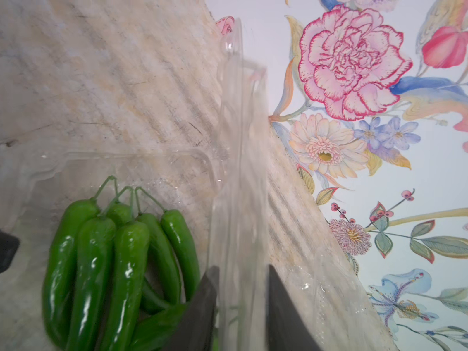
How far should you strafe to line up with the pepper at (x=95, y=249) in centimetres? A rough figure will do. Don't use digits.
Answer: eight centimetres left
